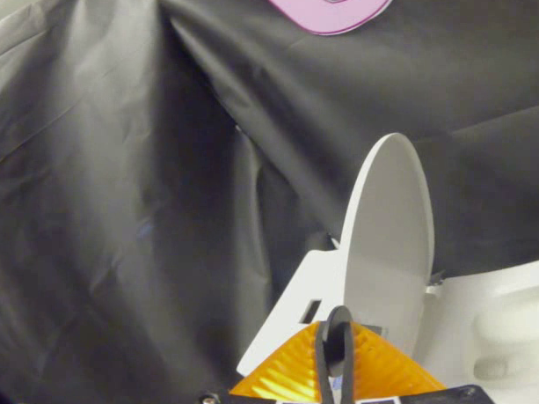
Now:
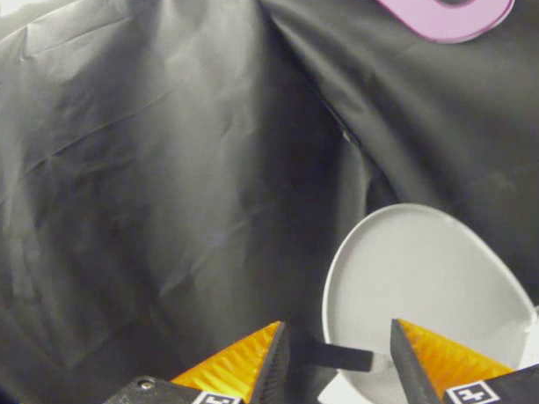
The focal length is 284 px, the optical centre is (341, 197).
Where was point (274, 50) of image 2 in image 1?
[170, 53]
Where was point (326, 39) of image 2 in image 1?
[219, 37]
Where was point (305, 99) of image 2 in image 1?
[196, 99]
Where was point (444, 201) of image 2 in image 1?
[328, 183]
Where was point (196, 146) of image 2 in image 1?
[103, 153]
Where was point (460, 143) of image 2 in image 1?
[340, 129]
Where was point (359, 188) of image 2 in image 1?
[250, 177]
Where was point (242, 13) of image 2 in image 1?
[144, 18]
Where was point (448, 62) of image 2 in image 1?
[331, 53]
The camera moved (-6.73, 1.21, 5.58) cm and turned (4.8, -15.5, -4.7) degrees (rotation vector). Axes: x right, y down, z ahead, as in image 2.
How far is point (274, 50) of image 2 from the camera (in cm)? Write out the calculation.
Match in image 1: (170, 53)
Lens distortion: too large to triangulate
Depth: about 52.4 cm
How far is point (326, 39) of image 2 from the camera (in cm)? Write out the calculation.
Match in image 1: (219, 37)
Lens distortion: too large to triangulate
Depth: about 54.9 cm
